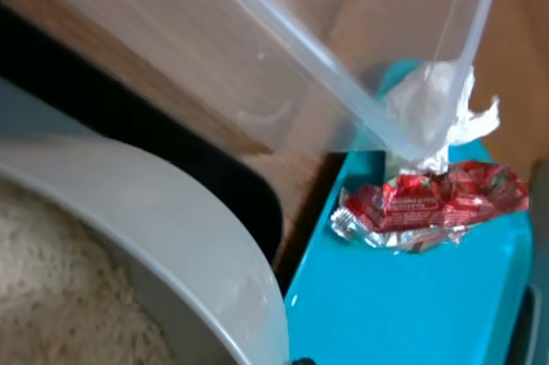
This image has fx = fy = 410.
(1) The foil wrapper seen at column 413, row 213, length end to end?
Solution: 12.0 centimeters
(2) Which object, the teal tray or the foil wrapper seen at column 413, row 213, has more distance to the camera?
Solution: the teal tray
